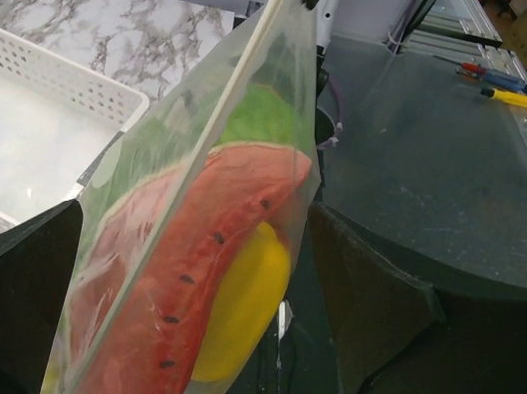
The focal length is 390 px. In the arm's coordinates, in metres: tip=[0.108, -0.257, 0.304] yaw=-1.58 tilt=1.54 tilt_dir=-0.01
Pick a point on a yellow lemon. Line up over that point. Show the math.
Yellow lemon: at (253, 286)
Spot straight below the gripper: (188, 237)
Gap right in the image: about 0.036 m
Gap up in the image: about -0.007 m
Image right, in the arm's axes = (cos(yaw), sin(yaw)) = (cos(-1.58), sin(-1.58)) = (-0.009, -1.000)
Image up, in the arm's axes = (-sin(yaw), cos(yaw)) = (1.000, -0.009)
Move = gap right * image right + gap up * image up = 0.036 * (-0.009, -1.000) + (-0.007) * (1.000, -0.009) = (-0.007, -0.036) m
Goal = tip + move = (0.108, -0.257) + (-0.007, -0.036) = (0.101, -0.293) m
Distance to move = sqrt((-0.007)^2 + (-0.036)^2) = 0.037 m
Lined up already (within 0.02 m)? 0.037 >= 0.02, so no
